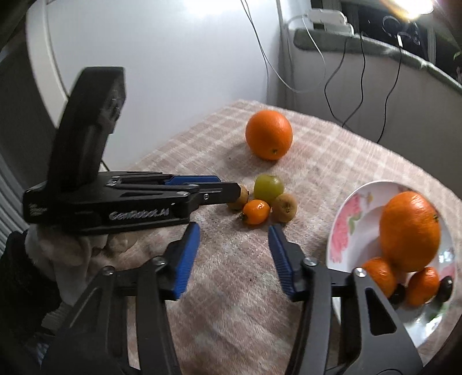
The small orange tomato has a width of 3cm.
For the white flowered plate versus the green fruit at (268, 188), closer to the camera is the white flowered plate.
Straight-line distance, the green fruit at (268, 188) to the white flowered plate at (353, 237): 10cm.
